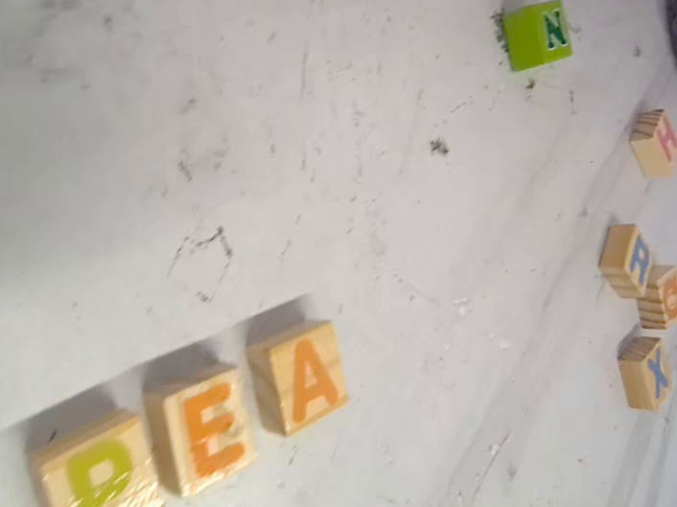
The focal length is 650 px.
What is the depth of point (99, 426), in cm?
18.4
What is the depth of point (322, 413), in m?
0.230
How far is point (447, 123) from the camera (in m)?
0.307
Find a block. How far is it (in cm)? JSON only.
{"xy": [299, 381], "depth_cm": 22.4}
